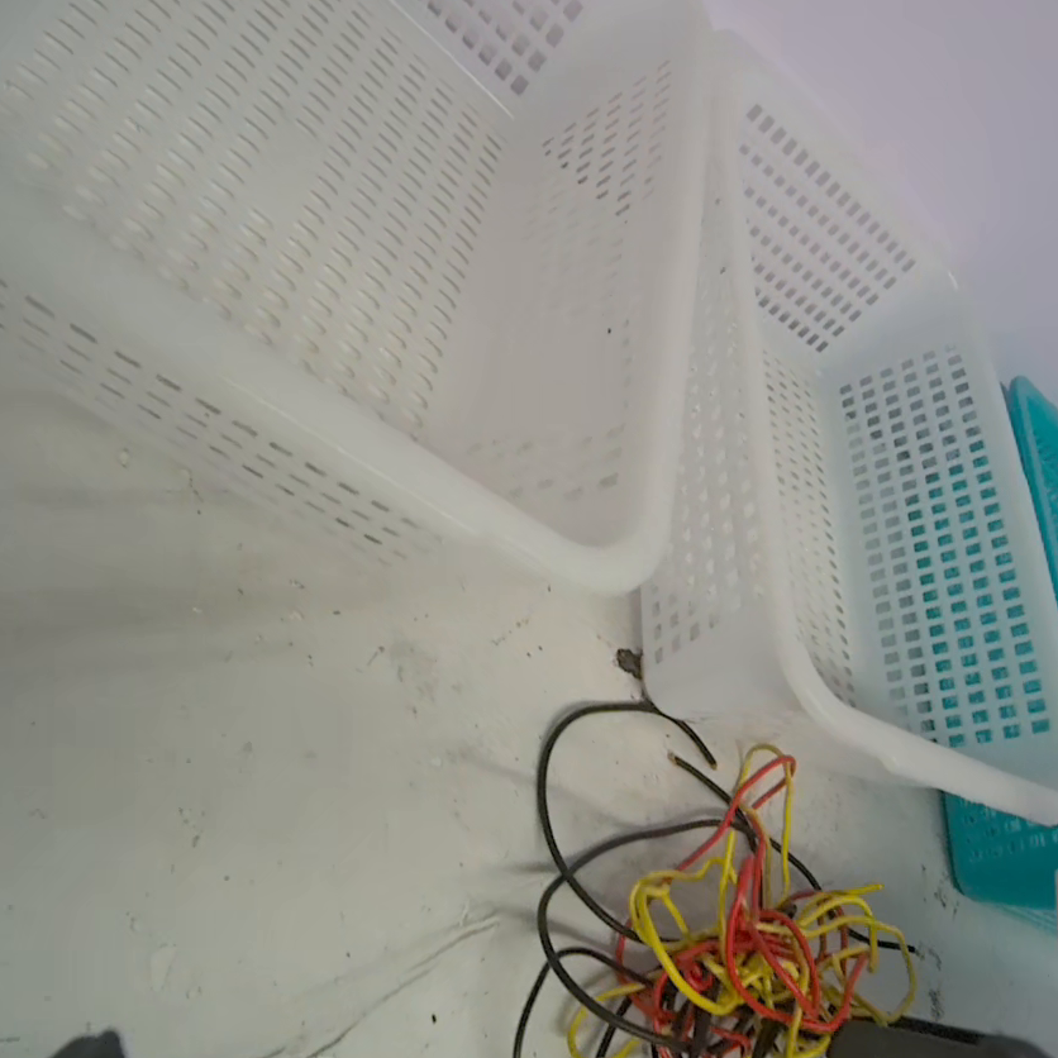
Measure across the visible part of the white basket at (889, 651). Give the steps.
Actual size ≈ 33.1 cm
Edges: (718, 51), (885, 777)
Size in pixels = √((885 - 718)² + (777 - 51)²) = 745 px
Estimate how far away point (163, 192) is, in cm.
30.1
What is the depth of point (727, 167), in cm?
37.7
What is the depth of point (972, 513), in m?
0.511
